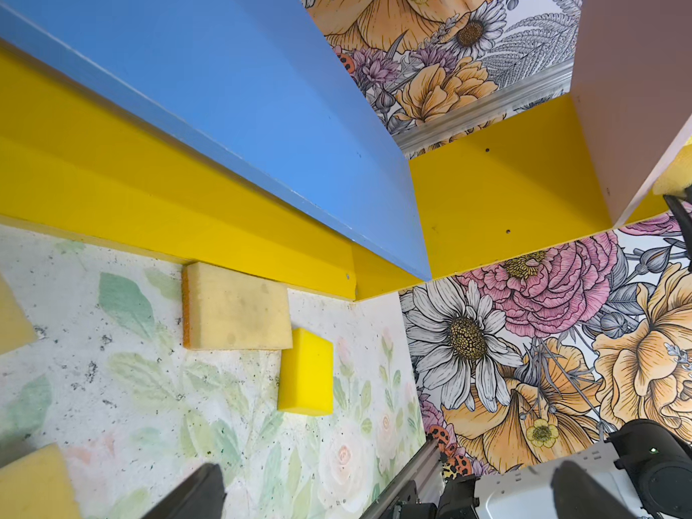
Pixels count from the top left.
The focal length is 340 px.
With respect to the picture, does the pale yellow sponge at pixel x=236, y=305 head down or up to reach the small bright yellow sponge at pixel x=306, y=384?
1) down
2) up
1)
Seen in this image, does the small bright yellow sponge at pixel x=306, y=384 lie right or left of the gripper?
1) right
2) left
2)
right or left: the pale yellow sponge at pixel x=236, y=305 position relative to gripper in the photo?
1) right
2) left
2)
